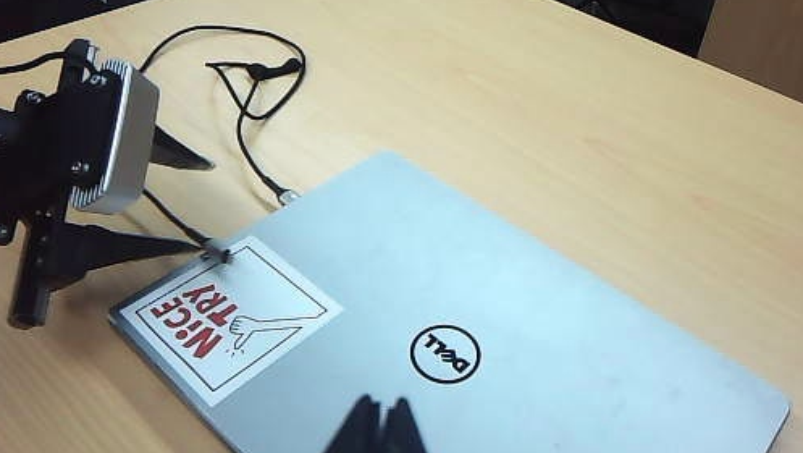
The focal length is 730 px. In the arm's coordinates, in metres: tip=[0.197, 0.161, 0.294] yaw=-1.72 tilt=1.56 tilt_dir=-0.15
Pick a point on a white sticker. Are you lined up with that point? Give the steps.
White sticker: at (217, 322)
Spot straight below the gripper: below the picture
Offset right in the picture ≈ -0.102 m
Offset up in the picture ≈ 0.237 m
Picture right, in the arm's axes = (cos(yaw), sin(yaw)) = (cos(-1.72), sin(-1.72)) = (-0.149, -0.989)
Picture up, in the arm's axes = (-sin(yaw), cos(yaw)) = (0.989, -0.149)
Move = offset right · picture right + offset up · picture up = -0.102 · (-0.149, -0.989) + 0.237 · (0.989, -0.149) = (0.250, 0.066) m
Goal = tip + move = (0.197, 0.161) + (0.250, 0.066) = (0.447, 0.227) m
Length of the move = √(0.250² + 0.066²) = 0.259 m
Lined up (within 0.02 m)? 0.259 ≥ 0.02, so no
